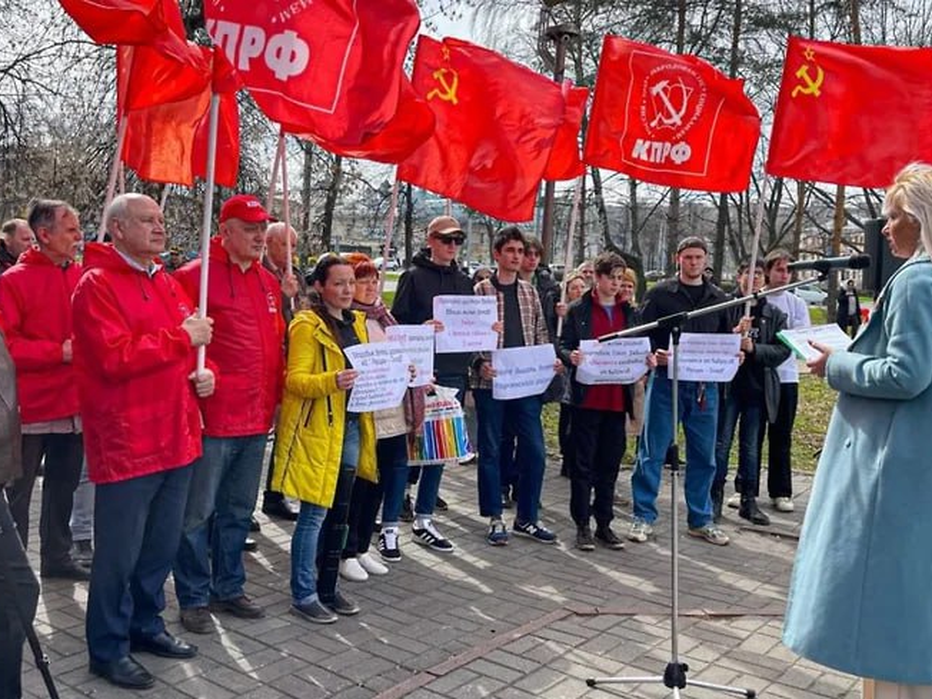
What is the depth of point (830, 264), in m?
3.975
